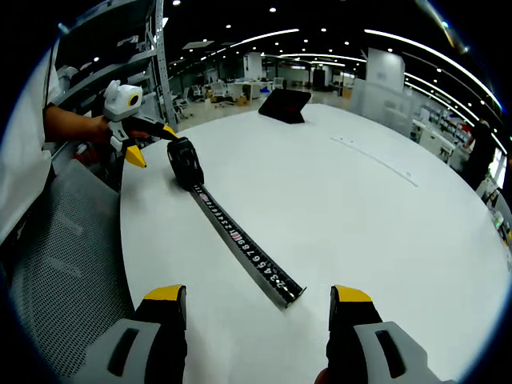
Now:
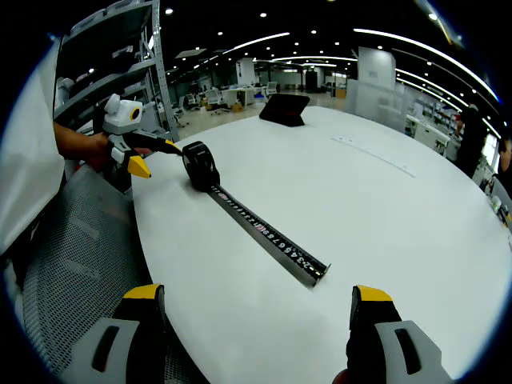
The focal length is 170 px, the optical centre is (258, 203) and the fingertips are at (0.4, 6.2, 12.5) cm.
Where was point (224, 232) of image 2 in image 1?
[199, 237]
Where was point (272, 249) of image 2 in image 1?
[245, 262]
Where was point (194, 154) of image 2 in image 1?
[177, 150]
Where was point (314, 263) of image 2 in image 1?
[289, 283]
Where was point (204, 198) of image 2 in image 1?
[185, 198]
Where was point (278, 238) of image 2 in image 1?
[253, 250]
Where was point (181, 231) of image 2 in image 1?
[159, 231]
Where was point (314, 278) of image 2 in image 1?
[285, 300]
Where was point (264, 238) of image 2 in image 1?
[238, 248]
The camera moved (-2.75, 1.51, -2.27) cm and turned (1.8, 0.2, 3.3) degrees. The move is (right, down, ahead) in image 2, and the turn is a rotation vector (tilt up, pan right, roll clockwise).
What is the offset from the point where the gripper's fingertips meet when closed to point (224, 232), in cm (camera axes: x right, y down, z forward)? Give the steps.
Match in image 1: (199, 237)
Lens distortion: too large to triangulate
Depth by eye ≈ 23.1 cm
Right of the camera ≈ -4.7 cm
Down from the camera ≈ 4.1 cm
Offset = (right, down, depth) − fingertips = (-4.7, 4.1, 23.1) − (0.4, 6.2, 12.5) = (-5.1, -2.1, 10.6) cm
Between the fingers? no
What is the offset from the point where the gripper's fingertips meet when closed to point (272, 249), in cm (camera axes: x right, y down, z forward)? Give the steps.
Match in image 1: (245, 262)
Lens distortion: small
Corrected for the turn = (245, 262) rotated by (-1.8, -0.2, -3.3) degrees = (248, 269)
Disparity in x = 248 − 272 = -24 px
Pixels from centre = 248 − 258 = -10 px
Depth = (focal length × move right − pixels from centre × move ahead) / disparity = (170 × (-2.75) − (-10) × (-2.27)) / (-24) = (-467.5 − 22.7) / (-24) = -490.2 / (-24) = 20.4 cm
Right of the camera ≈ 1.8 cm
Down from the camera ≈ 5.7 cm
Offset = (right, down, depth) − fingertips = (1.8, 5.7, 20.4) − (0.4, 6.2, 12.5) = (1.4, -0.5, 7.9) cm
Between the fingers? no
